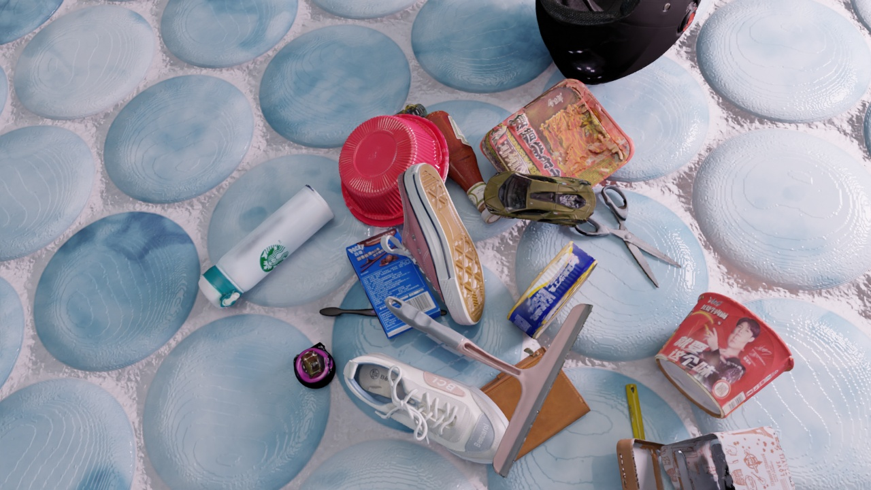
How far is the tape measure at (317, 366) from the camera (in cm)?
88.2
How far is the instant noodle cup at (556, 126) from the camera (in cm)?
94.8
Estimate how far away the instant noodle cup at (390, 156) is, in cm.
96.3
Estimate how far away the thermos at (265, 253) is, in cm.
95.0
